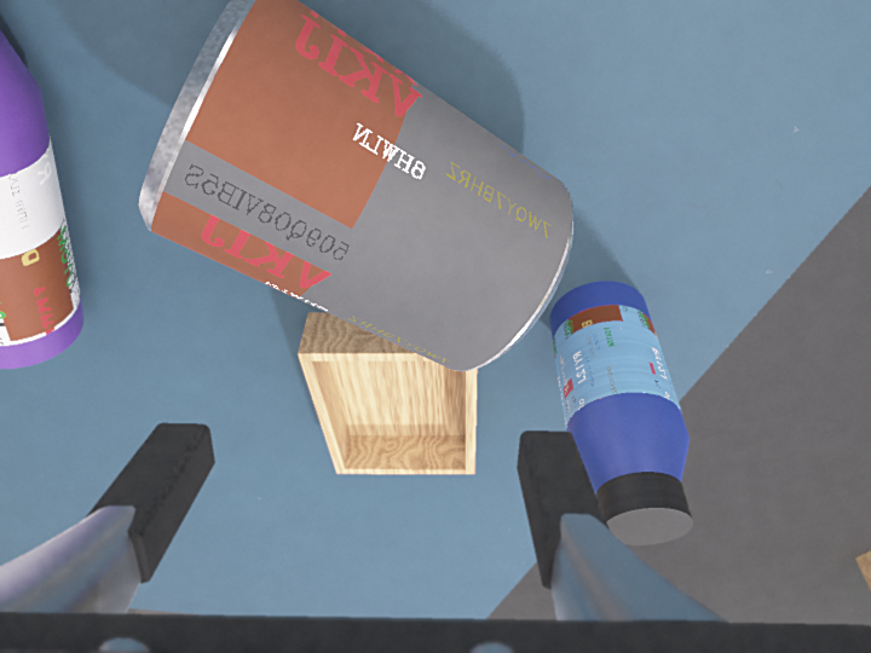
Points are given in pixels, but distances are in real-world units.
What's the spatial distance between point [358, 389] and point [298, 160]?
188 millimetres.

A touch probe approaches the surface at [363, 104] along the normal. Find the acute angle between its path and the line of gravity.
64 deg.

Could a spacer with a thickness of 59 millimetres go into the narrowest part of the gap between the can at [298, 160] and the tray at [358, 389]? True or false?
False.

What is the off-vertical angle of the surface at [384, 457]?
0 deg.

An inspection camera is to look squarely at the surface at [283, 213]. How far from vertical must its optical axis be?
13 deg.

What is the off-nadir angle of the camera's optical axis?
47 deg.

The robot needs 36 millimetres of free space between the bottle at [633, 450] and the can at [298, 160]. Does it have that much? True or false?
True.

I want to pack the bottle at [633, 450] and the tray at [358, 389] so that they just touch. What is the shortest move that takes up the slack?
34 millimetres.

